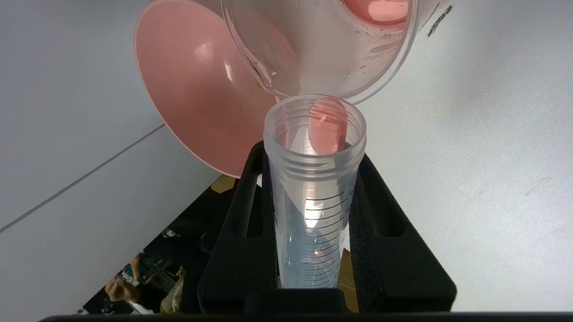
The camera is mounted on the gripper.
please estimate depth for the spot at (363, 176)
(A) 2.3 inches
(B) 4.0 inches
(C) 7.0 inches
(B) 4.0 inches
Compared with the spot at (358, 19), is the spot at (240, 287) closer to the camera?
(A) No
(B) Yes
(B) Yes
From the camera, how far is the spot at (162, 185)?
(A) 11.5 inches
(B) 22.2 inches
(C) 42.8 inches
(B) 22.2 inches
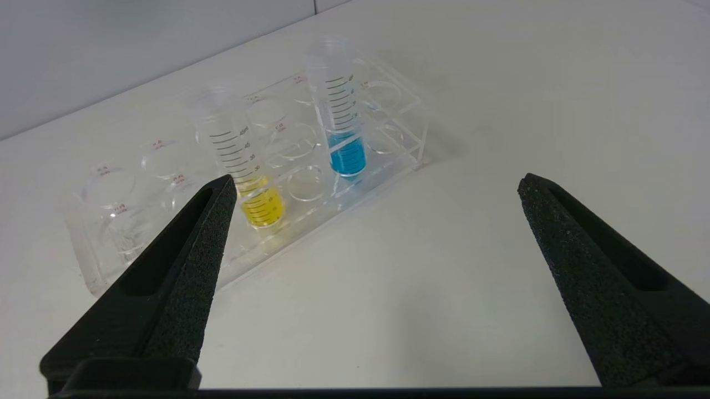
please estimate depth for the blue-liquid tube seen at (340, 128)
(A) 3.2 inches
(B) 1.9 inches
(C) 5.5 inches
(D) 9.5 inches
(D) 9.5 inches
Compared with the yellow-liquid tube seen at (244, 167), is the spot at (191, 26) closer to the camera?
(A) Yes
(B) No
(B) No
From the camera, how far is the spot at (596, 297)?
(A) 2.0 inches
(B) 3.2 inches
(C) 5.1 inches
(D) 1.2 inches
(B) 3.2 inches
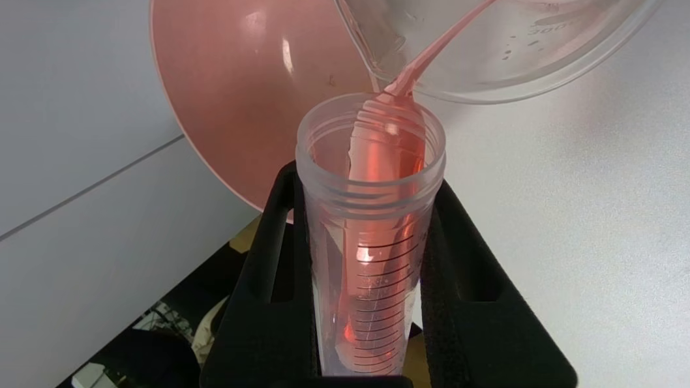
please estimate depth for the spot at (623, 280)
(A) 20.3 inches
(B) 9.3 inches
(B) 9.3 inches
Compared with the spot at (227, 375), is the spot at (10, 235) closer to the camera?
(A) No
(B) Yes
(A) No
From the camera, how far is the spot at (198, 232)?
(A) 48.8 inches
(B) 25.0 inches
(B) 25.0 inches
